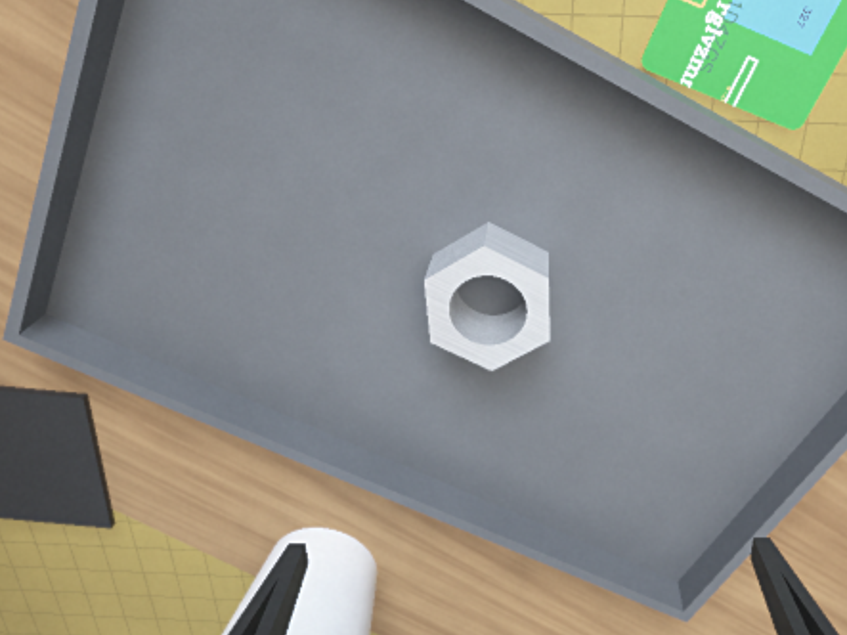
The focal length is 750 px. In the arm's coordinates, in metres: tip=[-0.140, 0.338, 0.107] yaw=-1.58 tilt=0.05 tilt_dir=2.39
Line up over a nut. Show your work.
Nut: at (478, 328)
Going straight down, the gripper lands at: (536, 304)
Error right in the image ≈ -0.020 m
Error up in the image ≈ -0.014 m
Image right, in the arm's axes = (cos(yaw), sin(yaw)) = (cos(-1.58), sin(-1.58)) = (-0.009, -1.000)
Image up, in the arm's axes = (-sin(yaw), cos(yaw)) = (1.000, -0.009)
Move = error right · image right + error up · image up = -0.020 · (-0.009, -1.000) + (-0.014) · (1.000, -0.009) = (-0.014, 0.020) m
Goal = tip + move = (-0.140, 0.338) + (-0.014, 0.020) = (-0.154, 0.358) m
Distance to move = √((-0.014)² + 0.020²) = 0.024 m
Already lined up (within 0.02 m)? 0.024 ≥ 0.02, so no
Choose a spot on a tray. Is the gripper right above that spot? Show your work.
Tray: at (389, 136)
Going straight down, the gripper lands at: (536, 304)
Error right in the image ≈ -0.045 m
Error up in the image ≈ 0.049 m
Image right, in the arm's axes = (cos(yaw), sin(yaw)) = (cos(-1.58), sin(-1.58)) = (-0.009, -1.000)
Image up, in the arm's axes = (-sin(yaw), cos(yaw)) = (1.000, -0.009)
Move = error right · image right + error up · image up = -0.045 · (-0.009, -1.000) + 0.049 · (1.000, -0.009) = (0.049, 0.045) m
Goal = tip + move = (-0.140, 0.338) + (0.049, 0.045) = (-0.091, 0.383) m
Distance to move = √(0.049² + 0.045²) = 0.067 m
Lined up (within 0.02 m)? 0.067 ≥ 0.02, so no
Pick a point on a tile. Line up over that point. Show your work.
Tile: at (16, 452)
Going straight down, the gripper lands at: (536, 304)
Error right in the image ≈ -0.206 m
Error up in the image ≈ -0.076 m
Image right, in the arm's axes = (cos(yaw), sin(yaw)) = (cos(-1.58), sin(-1.58)) = (-0.009, -1.000)
Image up, in the arm's axes = (-sin(yaw), cos(yaw)) = (1.000, -0.009)
Move = error right · image right + error up · image up = -0.206 · (-0.009, -1.000) + (-0.076) · (1.000, -0.009) = (-0.074, 0.207) m
Goal = tip + move = (-0.140, 0.338) + (-0.074, 0.207) = (-0.214, 0.545) m
Distance to move = √((-0.074)² + 0.207²) = 0.220 m
Already lined up (within 0.02 m)? 0.220 ≥ 0.02, so no
